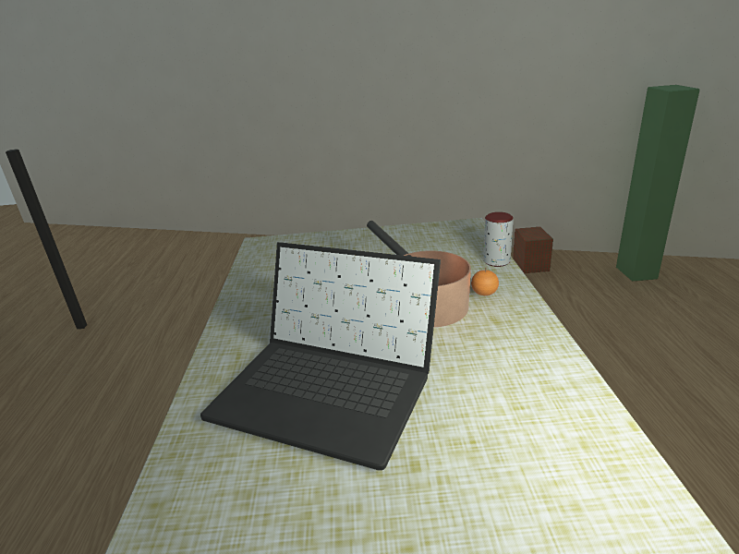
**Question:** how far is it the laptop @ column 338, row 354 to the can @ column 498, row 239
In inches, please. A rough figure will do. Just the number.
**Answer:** 20

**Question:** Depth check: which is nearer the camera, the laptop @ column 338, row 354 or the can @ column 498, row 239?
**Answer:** laptop

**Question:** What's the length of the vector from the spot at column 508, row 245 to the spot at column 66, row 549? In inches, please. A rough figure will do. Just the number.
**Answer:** 69

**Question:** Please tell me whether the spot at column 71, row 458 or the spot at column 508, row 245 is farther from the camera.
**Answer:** spot at column 71, row 458

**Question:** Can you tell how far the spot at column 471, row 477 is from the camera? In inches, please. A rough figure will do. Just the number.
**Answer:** 26

